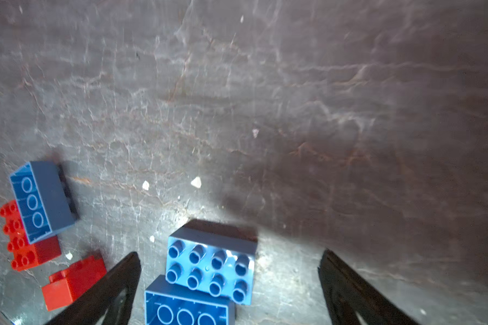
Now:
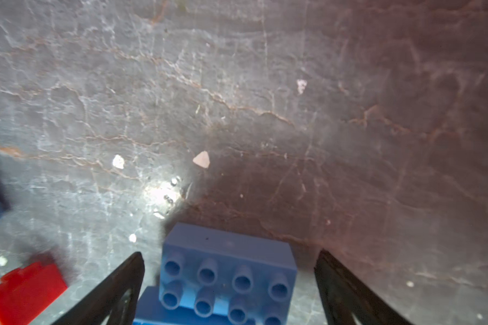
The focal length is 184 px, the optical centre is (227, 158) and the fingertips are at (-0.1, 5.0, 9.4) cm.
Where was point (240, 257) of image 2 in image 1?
[217, 247]
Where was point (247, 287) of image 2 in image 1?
[219, 267]
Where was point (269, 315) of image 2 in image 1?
[235, 289]
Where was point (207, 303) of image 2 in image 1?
[194, 279]
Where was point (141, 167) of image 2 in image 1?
[159, 189]
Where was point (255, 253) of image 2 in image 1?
[228, 245]
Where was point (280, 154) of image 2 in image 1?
[246, 177]
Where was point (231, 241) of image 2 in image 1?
[214, 238]
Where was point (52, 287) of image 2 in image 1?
[99, 274]
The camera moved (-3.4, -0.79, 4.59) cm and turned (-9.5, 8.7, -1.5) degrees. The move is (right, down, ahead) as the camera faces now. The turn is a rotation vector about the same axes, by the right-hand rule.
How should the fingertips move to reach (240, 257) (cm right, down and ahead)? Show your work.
In image 1: (217, 247)
Lens distortion: small
With the camera's turn undone = (217, 247) rotated by (9.5, -8.7, 1.5) degrees = (188, 213)
Parallax in x = 188 − 240 = -52 px
Pixels from centre = 188 − 227 = -39 px
Depth = (focal length × move right − pixels from centre × move ahead) ÷ parallax = (184 × (-3.4) − (-39) × 4.59) ÷ (-52) = (-625.6 − (-179.01)) ÷ (-52) = -446.59 ÷ (-52) = 8.6 cm
Right of the camera ≈ 0.6 cm
Down from the camera ≈ 4.3 cm
From the fingertips = (right, down, depth) − fingertips = (0.6, 4.3, 8.6) − (-0.1, 5.0, 9.4) = (0.7, -0.7, -0.8) cm
Between the fingers? maybe
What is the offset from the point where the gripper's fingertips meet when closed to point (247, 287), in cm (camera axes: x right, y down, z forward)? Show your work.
In image 1: (219, 267)
Lens distortion: small
With the camera's turn undone = (219, 267) rotated by (9.5, -8.7, 1.5) degrees = (190, 230)
Parallax in x = 190 − 247 = -57 px
Pixels from centre = 190 − 227 = -37 px
Depth = (focal length × move right − pixels from centre × move ahead) ÷ parallax = (184 × (-3.4) − (-37) × 4.59) ÷ (-57) = (-625.6 − (-169.83)) ÷ (-57) = -455.77 ÷ (-57) = 8.0 cm
Right of the camera ≈ 0.9 cm
Down from the camera ≈ 5.2 cm
From the fingertips = (right, down, depth) − fingertips = (0.9, 5.2, 8.0) − (-0.1, 5.0, 9.4) = (1.0, 0.2, -1.4) cm
Between the fingers? yes
